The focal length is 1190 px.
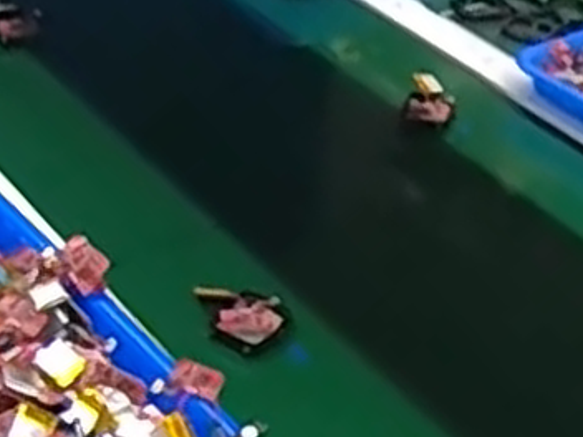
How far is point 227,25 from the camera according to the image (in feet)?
3.856

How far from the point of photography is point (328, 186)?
55.64 inches

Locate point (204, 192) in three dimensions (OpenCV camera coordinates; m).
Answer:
(-0.100, -0.029, 1.365)

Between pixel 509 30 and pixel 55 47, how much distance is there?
1.459 feet

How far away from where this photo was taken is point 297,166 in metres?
1.381

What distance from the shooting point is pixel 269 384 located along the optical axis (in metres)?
0.666

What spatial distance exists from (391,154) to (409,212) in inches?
3.12

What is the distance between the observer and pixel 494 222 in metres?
1.407

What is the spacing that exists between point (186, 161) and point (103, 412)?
740 millimetres

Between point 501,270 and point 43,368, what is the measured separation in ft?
2.971

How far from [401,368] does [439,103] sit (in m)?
0.651

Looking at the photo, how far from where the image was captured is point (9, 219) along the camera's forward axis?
0.731 meters

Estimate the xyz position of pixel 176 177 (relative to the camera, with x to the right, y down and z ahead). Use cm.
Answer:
(-12.7, -4.5, 131.4)

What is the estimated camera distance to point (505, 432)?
1446 mm

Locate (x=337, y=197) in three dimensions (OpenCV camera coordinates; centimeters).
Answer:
(5.4, -2.4, 142.5)

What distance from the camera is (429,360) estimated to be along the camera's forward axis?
1.467 m

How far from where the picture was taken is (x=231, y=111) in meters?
1.270

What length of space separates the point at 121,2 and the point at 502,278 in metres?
0.573
